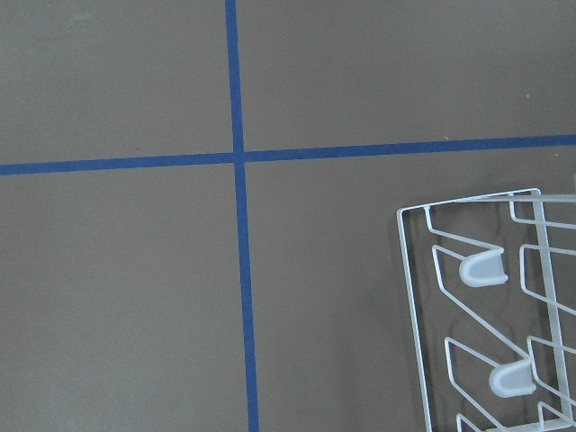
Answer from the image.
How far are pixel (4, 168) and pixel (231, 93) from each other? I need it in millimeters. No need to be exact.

235 mm.

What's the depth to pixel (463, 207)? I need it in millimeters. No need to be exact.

397 mm.

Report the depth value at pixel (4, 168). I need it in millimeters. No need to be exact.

408 mm.

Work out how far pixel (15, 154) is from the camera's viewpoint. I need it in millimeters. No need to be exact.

407 mm.

